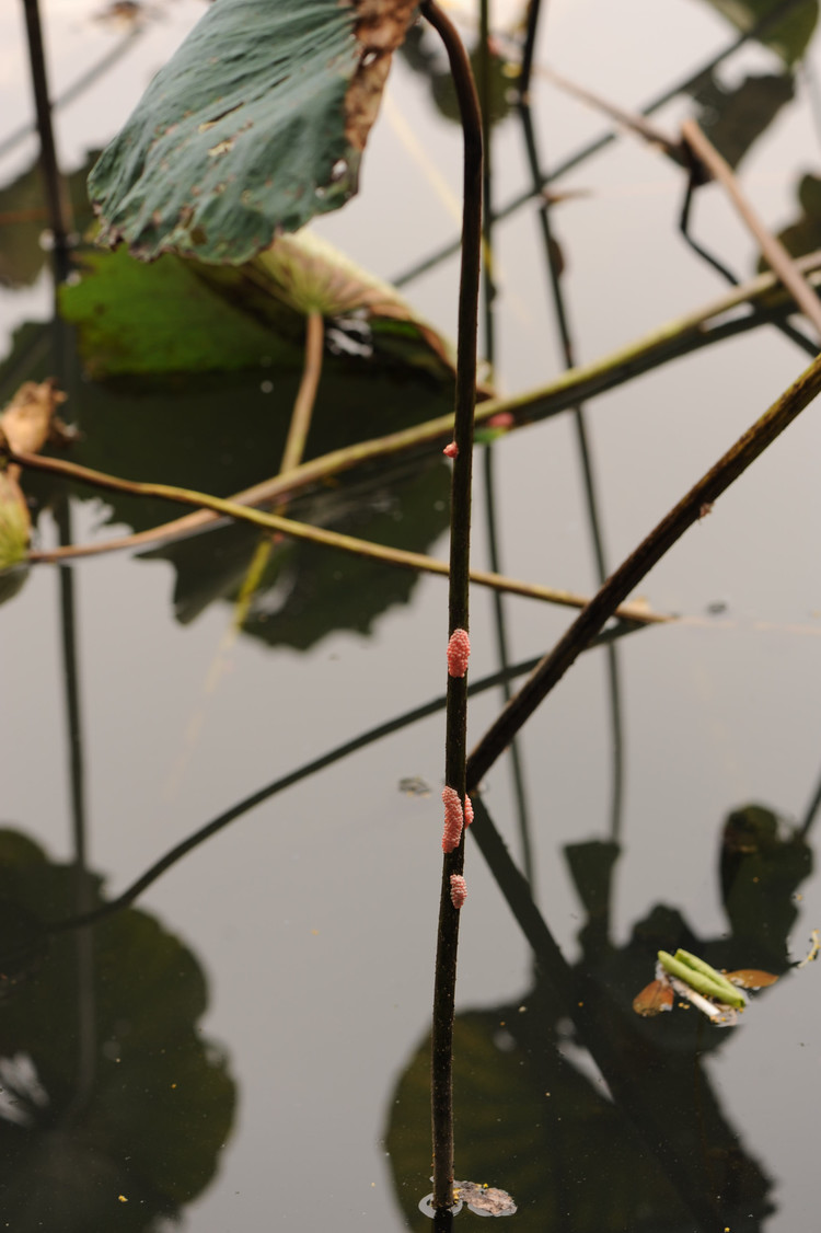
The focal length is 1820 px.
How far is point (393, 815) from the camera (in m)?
1.297
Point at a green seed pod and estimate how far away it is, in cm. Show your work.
Position in the image: (702, 981)
Edge pixels: (658, 957), (746, 1004)
Size in the image = √((746 - 658)² + (1004 - 957)²) = 100 px
True size ≈ 6.3 cm
Depth = focal length · true size / size in the image = 1820 · 6.3 / 100 = 114.7 cm
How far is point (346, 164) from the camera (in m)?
0.842
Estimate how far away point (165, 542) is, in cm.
155.6
